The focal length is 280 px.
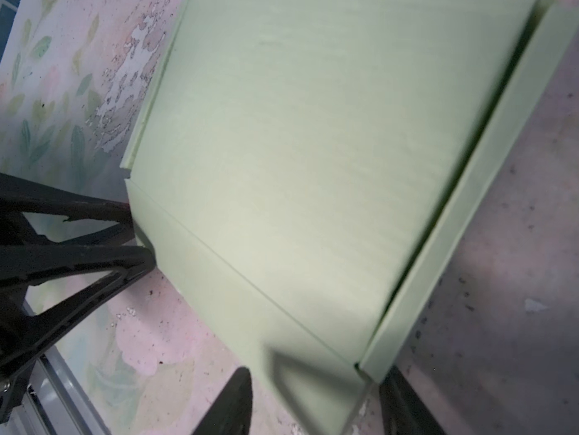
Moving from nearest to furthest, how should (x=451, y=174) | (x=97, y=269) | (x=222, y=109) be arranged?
(x=451, y=174)
(x=222, y=109)
(x=97, y=269)

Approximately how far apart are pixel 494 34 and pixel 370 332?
80mm

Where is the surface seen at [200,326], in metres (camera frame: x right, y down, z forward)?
(-0.051, 0.060, 0.169)

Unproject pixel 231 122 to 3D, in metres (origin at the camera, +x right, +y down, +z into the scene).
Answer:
(-0.023, -0.036, 0.116)

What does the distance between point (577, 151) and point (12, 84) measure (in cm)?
55.4

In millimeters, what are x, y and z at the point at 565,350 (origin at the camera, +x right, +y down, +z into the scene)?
(91, 41, 85)

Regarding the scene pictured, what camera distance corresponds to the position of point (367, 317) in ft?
0.257

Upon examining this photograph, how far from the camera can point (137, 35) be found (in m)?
0.249

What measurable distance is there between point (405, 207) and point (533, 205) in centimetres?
5.9

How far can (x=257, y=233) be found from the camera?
0.104 metres

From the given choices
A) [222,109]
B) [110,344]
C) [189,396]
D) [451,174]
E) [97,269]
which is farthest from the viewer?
[110,344]

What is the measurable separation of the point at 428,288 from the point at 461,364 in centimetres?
5.0

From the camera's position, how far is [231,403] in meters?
0.077

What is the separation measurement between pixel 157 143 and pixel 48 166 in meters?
0.237

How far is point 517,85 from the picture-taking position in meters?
0.064

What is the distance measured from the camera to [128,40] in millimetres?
257

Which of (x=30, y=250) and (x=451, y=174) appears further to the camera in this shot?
(x=30, y=250)

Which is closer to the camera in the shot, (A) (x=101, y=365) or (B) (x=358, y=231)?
(B) (x=358, y=231)

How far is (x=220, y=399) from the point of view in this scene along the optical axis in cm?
7.9

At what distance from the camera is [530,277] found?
0.092m

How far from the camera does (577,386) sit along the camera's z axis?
82 millimetres

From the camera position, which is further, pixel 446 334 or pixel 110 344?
pixel 110 344

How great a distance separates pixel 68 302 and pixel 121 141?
0.443ft
